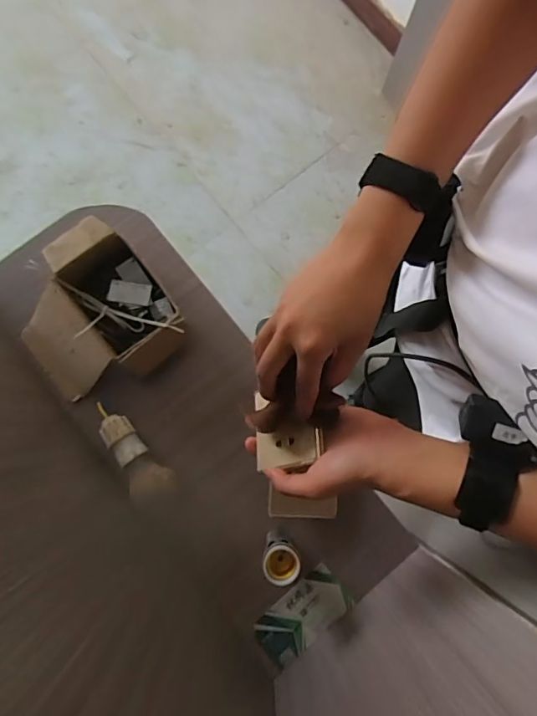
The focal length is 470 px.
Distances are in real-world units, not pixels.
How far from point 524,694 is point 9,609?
1.077 feet

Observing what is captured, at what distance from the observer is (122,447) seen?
560 mm

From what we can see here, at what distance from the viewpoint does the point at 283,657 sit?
1.886 ft

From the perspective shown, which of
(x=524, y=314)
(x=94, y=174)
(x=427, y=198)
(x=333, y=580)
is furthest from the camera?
(x=94, y=174)

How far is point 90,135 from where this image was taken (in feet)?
5.28

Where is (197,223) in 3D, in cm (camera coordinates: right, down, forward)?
(-23.0, -43.6, 152.3)

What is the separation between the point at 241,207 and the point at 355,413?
1.25 metres

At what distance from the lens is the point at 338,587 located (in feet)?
1.90

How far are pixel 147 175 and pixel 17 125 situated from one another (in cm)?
51.7

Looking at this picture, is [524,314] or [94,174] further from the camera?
[94,174]

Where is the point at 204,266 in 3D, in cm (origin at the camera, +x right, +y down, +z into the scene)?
(-20.9, -29.9, 153.2)

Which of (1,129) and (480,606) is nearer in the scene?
(480,606)

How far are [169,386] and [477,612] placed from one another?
41.7 cm

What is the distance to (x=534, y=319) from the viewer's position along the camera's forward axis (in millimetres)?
292

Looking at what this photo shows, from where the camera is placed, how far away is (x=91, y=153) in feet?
5.25

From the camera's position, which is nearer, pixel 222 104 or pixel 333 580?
pixel 333 580

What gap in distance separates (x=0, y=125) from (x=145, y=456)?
161.2cm

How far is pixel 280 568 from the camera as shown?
0.52 meters

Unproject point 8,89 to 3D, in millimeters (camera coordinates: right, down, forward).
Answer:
(-931, -961, 1680)

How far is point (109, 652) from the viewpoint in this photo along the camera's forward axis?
325 millimetres

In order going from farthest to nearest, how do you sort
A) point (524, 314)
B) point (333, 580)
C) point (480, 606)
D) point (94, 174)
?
point (94, 174)
point (333, 580)
point (480, 606)
point (524, 314)

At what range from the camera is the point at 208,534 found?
57.0 centimetres

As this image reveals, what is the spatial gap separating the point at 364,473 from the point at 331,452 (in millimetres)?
36
